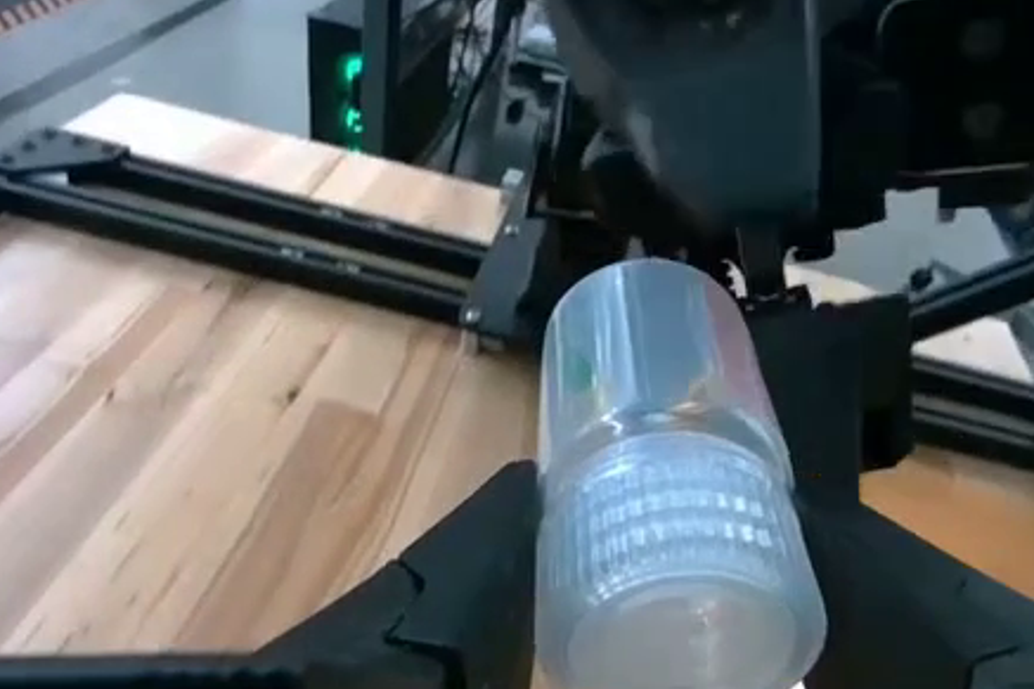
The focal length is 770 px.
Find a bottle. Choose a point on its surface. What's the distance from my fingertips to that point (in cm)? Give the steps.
Where the fingertips would meet: pixel (670, 510), depth ≈ 11.0 cm
Bottle: pixel (663, 512), depth ≈ 8.4 cm
Forward = object depth - fingertip depth = 8.4 - 11.0 = -2.6 cm
Right of the fingertips ≈ -0.3 cm
Down from the fingertips ≈ -0.4 cm
Distance = √(forward² + right² + down²) = √((-2.6)² + (-0.3)² + (-0.4)²) = 2.6 cm
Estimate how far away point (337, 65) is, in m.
1.765
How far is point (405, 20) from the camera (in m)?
1.482
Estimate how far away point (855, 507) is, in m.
0.091
